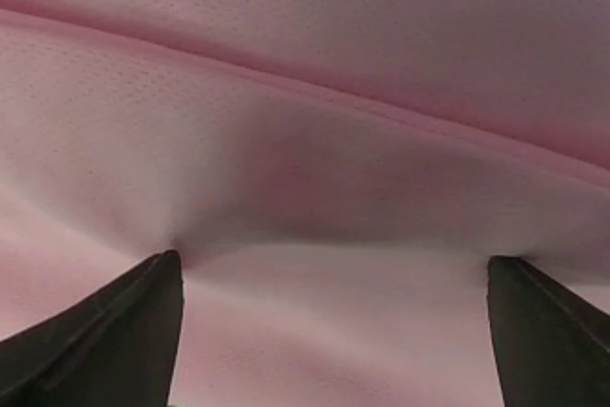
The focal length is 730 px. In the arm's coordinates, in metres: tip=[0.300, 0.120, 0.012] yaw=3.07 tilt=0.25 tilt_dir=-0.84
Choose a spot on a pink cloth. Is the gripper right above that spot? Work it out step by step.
Pink cloth: pixel (344, 12)
Going straight down, the gripper lands at: (333, 267)
Offset right in the picture ≈ 0.002 m
Offset up in the picture ≈ 0.057 m
Picture right, in the arm's axes = (cos(yaw), sin(yaw)) = (cos(3.07), sin(3.07)) = (-0.997, 0.072)
Picture up, in the arm's axes = (-sin(yaw), cos(yaw)) = (-0.072, -0.997)
Move = offset right × picture right + offset up × picture up = 0.002 × (-0.997, 0.072) + 0.057 × (-0.072, -0.997) = (-0.006, -0.057) m
New position = tip + move = (0.300, 0.120) + (-0.006, -0.057) = (0.294, 0.063) m
Distance to move = √((-0.006)² + (-0.057)²) = 0.057 m
Lined up (within 0.02 m)? 0.057 ≥ 0.02, so no
